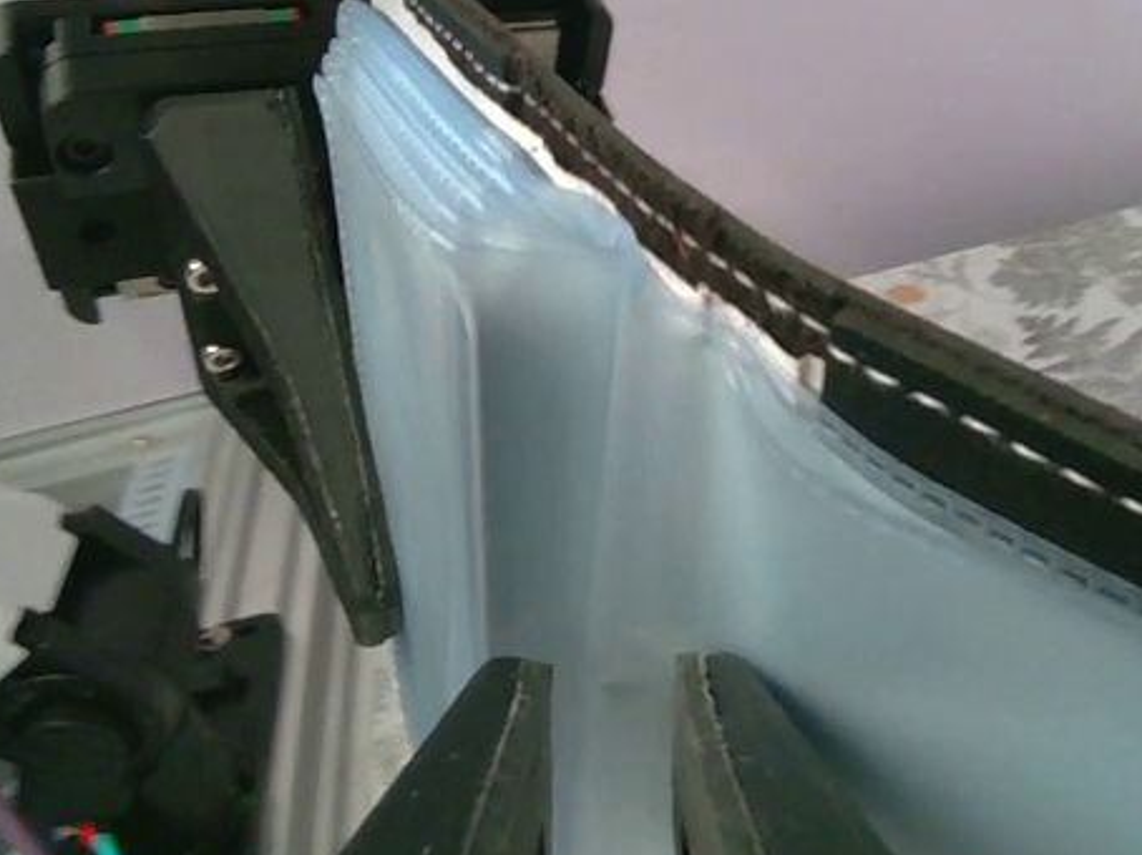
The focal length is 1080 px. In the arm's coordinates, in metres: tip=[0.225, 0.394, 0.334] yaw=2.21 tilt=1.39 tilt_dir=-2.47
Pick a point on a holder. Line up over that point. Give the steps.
Holder: at (944, 569)
Spot straight below the gripper: (627, 713)
Gap right in the image: about 0.026 m
Gap up in the image: about -0.010 m (measured parallel to the ground, though from here the point appears above the landing spot)
Image right, in the arm's axes = (cos(yaw), sin(yaw)) = (cos(2.21), sin(2.21)) = (-0.597, 0.803)
Image up, in the arm's axes = (-sin(yaw), cos(yaw)) = (-0.803, -0.597)
Move = gap right * image right + gap up * image up = 0.026 * (-0.597, 0.803) + (-0.010) * (-0.803, -0.597) = (-0.007, 0.027) m
Target = tip + move = (0.225, 0.394) + (-0.007, 0.027) = (0.218, 0.421) m
Distance to move = sqrt((-0.007)^2 + 0.027^2) = 0.028 m
Lined up already (within 0.02 m)? 0.028 >= 0.02, so no
